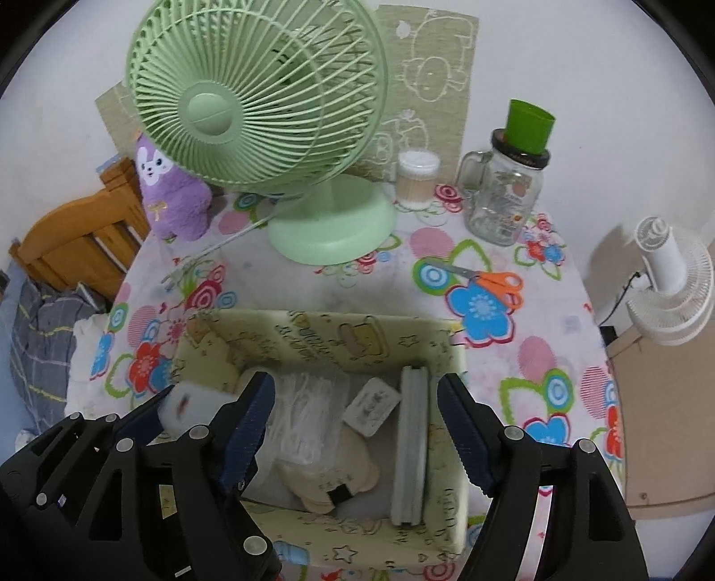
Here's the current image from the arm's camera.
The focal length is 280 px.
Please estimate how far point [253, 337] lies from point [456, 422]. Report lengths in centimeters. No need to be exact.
about 16 cm

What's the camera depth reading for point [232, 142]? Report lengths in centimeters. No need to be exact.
about 15 cm

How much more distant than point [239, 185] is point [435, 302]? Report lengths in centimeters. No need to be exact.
about 9 cm

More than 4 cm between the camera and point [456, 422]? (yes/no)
yes

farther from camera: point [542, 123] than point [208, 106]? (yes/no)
yes

